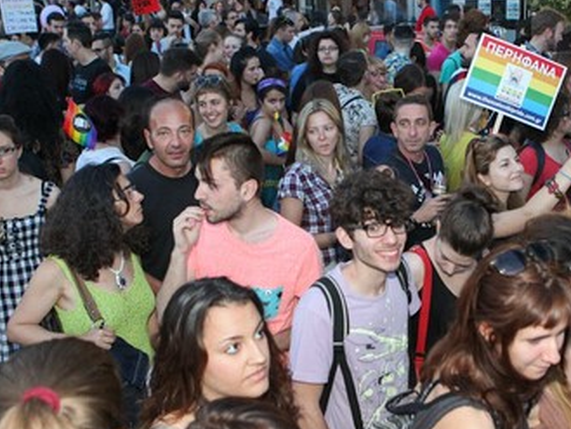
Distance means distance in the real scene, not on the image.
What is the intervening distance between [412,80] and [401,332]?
3.76m

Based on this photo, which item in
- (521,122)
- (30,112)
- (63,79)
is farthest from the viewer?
(63,79)

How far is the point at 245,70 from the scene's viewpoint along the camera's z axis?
6649mm

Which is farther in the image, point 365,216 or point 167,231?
point 167,231

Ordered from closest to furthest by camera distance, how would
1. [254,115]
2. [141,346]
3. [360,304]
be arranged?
[360,304]
[141,346]
[254,115]

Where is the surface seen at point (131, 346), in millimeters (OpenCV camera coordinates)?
(-684, 591, 3209)

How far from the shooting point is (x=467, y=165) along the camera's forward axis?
3.86 m

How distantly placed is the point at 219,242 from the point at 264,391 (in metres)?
1.10

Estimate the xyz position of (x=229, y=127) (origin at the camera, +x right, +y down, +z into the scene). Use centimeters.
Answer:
(-43, -68, 540)

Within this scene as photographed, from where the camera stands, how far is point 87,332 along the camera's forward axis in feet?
10.1

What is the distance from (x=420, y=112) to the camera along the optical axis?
13.9 ft

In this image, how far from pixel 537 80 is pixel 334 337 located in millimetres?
2557

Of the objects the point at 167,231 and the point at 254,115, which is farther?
the point at 254,115

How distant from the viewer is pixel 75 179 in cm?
321

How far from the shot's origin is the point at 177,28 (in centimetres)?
1162

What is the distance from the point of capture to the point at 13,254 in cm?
370

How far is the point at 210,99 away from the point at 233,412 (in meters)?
3.51

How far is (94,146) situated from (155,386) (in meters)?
3.34

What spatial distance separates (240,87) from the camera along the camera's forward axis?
6.82m

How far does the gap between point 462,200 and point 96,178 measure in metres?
1.64

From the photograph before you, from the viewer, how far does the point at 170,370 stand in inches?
88.9

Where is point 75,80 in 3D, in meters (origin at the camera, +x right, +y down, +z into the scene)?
(-2.37, -1.54, 8.08)
